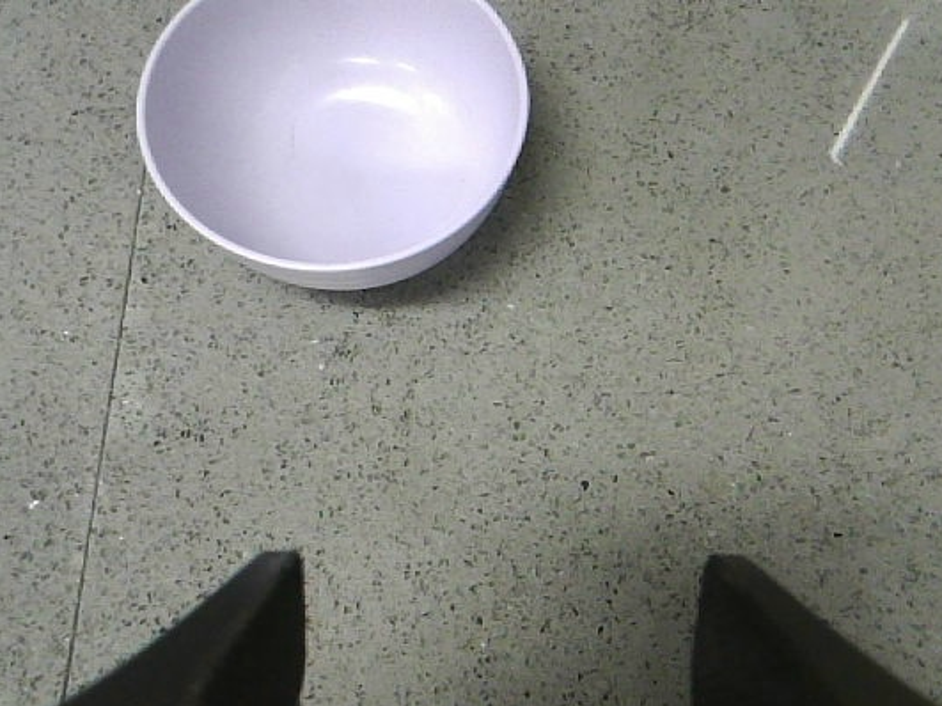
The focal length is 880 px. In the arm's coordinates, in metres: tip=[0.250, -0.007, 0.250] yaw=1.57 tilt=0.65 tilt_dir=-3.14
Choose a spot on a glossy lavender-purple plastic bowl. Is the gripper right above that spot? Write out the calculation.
Glossy lavender-purple plastic bowl: pixel (334, 133)
Going straight down, the gripper lands at: (494, 638)
Offset right in the picture ≈ -0.066 m
Offset up in the picture ≈ 0.193 m
Picture right, in the arm's axes = (cos(yaw), sin(yaw)) = (cos(1.57), sin(1.57)) = (0.001, 1.000)
Picture up, in the arm's axes = (-sin(yaw), cos(yaw)) = (-1.000, 0.001)
Move = offset right * picture right + offset up * picture up = -0.066 * (0.001, 1.000) + 0.193 * (-1.000, 0.001) = (-0.193, -0.066) m
Goal = tip + move = (0.250, -0.007) + (-0.193, -0.066) = (0.057, -0.073) m
Distance to move = sqrt((-0.193)^2 + (-0.066)^2) = 0.204 m
Lined up (within 0.02 m)? 0.204 >= 0.02, so no
